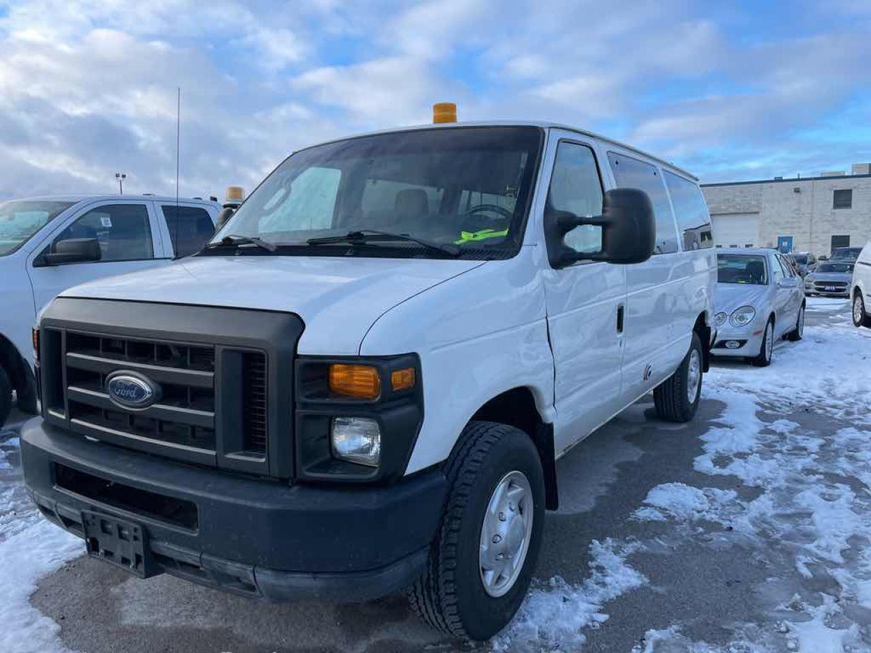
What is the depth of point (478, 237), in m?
3.039
